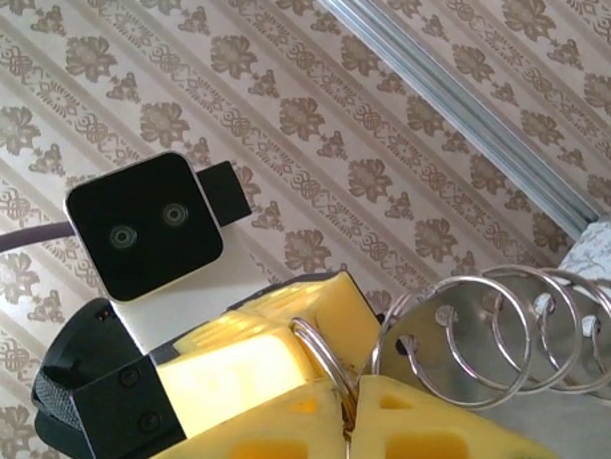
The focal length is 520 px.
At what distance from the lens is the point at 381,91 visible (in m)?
0.786

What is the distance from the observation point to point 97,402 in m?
0.160

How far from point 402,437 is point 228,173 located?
140 mm

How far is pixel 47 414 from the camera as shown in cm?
24.2

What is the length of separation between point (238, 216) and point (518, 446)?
0.144 metres

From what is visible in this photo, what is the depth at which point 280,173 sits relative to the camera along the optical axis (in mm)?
759

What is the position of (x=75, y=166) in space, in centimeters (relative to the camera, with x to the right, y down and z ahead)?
(-31.3, -8.6, 72.5)

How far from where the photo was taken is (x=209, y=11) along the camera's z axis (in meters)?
0.760

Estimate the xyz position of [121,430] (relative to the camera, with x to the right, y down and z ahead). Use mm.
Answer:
(-54, 59, 158)

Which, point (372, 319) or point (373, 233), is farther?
point (373, 233)

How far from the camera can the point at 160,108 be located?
2.441 ft

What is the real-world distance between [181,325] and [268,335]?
0.290ft

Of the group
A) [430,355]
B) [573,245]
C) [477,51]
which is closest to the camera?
[430,355]

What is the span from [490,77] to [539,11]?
0.161m

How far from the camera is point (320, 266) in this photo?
0.758m

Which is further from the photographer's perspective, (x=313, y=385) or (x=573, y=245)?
(x=573, y=245)

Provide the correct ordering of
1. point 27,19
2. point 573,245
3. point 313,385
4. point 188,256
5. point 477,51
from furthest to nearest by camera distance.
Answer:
point 573,245, point 27,19, point 477,51, point 188,256, point 313,385

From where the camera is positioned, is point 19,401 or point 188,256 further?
point 19,401

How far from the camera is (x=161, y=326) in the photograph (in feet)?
0.584

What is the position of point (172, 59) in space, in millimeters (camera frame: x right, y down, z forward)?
(-191, -246, 750)

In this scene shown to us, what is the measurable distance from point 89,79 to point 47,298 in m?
0.304

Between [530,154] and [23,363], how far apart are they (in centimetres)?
77.2

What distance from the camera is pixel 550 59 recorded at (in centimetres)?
59.4
